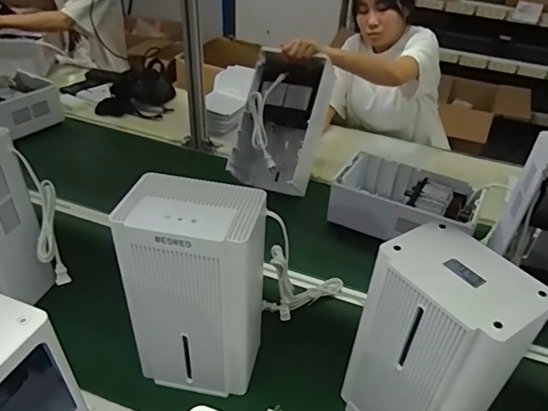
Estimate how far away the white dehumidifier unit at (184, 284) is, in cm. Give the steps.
Endpoints: (199, 179), (199, 393)
Physical size: about 34.7 cm
Size in the image = 393 - 179 = 214 px
Focal length: about 460 px
Depth = focal length * physical size / size in the image = 460 * 34.7 / 214 = 74.6 cm
